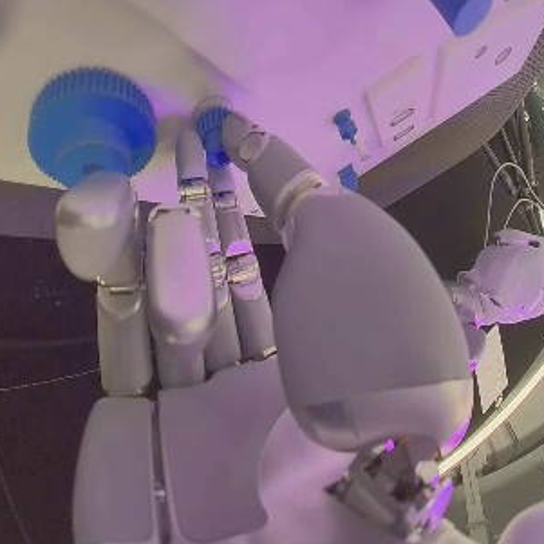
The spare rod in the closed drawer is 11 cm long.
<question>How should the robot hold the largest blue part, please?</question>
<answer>Gently, by its outer rim.</answer>
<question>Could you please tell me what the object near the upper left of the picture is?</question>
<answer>It is a blue gear with teeth around its rim.</answer>
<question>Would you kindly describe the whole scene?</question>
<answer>A grey robotic hand with jointed fingers reaches towards a pale surface that holds some blue parts. Part of another robotic hand can be seen on the right, and the scene has a purple tint. The area beyond the surface is mostly dark, with some cables and equipment on the right.</answer>
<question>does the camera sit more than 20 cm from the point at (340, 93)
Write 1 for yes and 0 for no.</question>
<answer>0</answer>
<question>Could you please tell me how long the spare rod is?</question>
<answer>11 cm.</answer>
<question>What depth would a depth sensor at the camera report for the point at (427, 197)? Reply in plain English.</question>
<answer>The z-distance from the camera to the point at (427, 197) is 77.5 cm.</answer>
